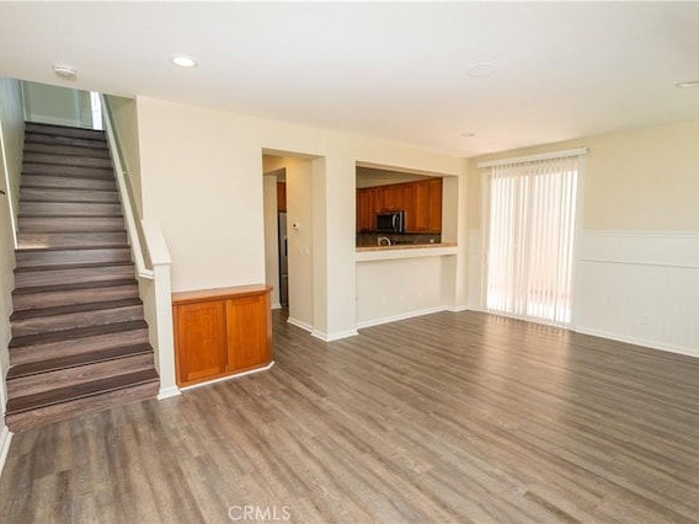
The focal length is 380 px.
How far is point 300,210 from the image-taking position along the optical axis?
5.23 m

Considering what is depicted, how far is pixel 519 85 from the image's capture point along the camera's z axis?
9.76 feet

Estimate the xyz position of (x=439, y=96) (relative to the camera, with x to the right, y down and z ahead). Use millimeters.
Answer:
(785, -1430, 3269)

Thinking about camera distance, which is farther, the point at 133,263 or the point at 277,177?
the point at 277,177

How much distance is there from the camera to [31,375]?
116 inches

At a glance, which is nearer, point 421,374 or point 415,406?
point 415,406

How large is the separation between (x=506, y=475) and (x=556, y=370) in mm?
1936

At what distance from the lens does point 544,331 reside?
5121mm

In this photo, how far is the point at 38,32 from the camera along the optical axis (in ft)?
7.53

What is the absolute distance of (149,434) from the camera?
2711 mm

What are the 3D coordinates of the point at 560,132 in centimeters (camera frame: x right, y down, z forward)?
(254, -156, 450)

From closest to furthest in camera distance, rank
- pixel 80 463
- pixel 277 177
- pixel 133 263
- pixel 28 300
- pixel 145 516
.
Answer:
pixel 145 516, pixel 80 463, pixel 28 300, pixel 133 263, pixel 277 177

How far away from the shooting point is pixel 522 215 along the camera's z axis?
5580 millimetres

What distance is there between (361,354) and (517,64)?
10.3 feet

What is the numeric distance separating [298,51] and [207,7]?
614 millimetres

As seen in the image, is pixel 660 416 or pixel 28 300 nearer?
pixel 660 416

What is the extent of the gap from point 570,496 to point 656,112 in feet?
12.3

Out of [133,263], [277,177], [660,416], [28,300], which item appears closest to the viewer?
[660,416]

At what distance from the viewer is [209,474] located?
7.48 ft

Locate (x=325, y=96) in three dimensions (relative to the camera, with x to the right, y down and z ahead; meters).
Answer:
(-0.20, -1.44, 3.32)

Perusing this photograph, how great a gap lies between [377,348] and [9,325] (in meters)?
3.44

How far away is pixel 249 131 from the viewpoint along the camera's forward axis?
4.00m

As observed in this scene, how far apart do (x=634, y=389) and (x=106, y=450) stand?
4.20 metres
